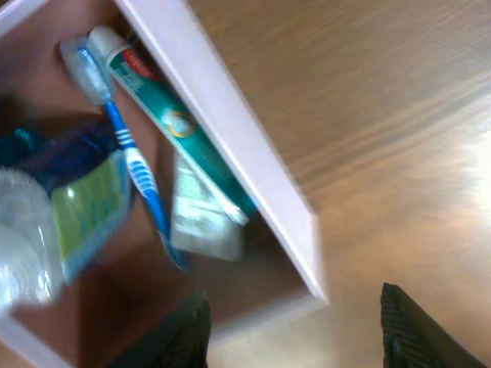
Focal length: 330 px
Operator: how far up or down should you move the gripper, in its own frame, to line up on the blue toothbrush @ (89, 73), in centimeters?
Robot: Up 4.9 cm.
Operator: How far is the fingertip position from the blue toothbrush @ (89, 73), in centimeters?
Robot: Roughly 18.8 cm.
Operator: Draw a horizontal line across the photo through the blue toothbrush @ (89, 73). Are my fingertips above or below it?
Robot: Below.
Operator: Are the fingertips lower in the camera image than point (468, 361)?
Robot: No.
